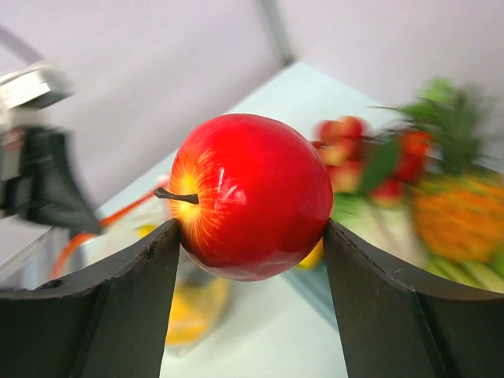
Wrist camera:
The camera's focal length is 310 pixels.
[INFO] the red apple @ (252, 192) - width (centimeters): 6.8
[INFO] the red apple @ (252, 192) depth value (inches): 4.5
